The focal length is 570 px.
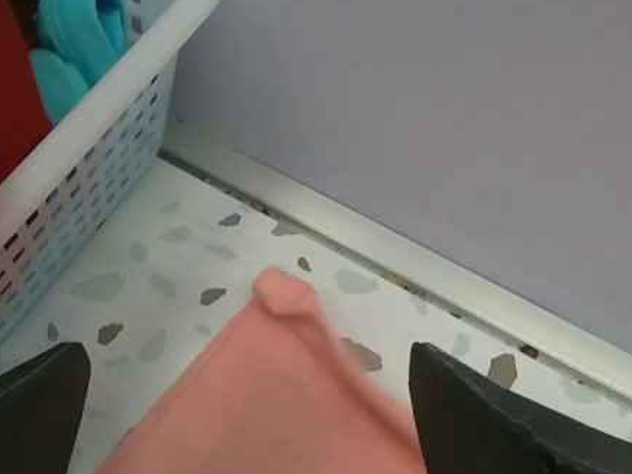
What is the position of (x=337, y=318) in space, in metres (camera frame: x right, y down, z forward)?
(0.009, 0.037, 0.257)

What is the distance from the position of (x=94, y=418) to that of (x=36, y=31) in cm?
15.9

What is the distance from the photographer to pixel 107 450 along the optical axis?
220 millimetres

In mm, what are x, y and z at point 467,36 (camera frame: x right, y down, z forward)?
(49, -64, 189)

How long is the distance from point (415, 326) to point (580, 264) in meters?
0.073

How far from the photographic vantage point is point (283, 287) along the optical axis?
262 mm

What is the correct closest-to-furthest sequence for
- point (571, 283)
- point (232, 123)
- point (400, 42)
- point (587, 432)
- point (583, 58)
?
point (587, 432) < point (583, 58) < point (400, 42) < point (571, 283) < point (232, 123)

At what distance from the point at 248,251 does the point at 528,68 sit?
5.68 inches

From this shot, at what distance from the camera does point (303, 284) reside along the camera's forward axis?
0.865ft

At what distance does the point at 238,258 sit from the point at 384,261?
2.77 inches

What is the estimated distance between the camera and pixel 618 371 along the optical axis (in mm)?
255

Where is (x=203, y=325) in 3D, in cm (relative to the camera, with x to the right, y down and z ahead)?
(-5.1, 4.0, 25.0)

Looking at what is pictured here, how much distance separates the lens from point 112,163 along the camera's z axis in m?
0.229

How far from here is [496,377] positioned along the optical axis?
9.75 inches

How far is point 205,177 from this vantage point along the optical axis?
0.300 meters

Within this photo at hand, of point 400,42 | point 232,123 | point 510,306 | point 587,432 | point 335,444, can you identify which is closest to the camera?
point 587,432

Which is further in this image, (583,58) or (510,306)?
(510,306)

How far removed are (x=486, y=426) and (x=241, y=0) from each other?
0.628ft

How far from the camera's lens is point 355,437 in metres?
0.230

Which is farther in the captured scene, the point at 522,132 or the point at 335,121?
the point at 335,121

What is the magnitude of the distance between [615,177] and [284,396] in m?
0.149

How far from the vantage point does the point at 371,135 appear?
0.246 meters

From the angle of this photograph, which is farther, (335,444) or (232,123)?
(232,123)
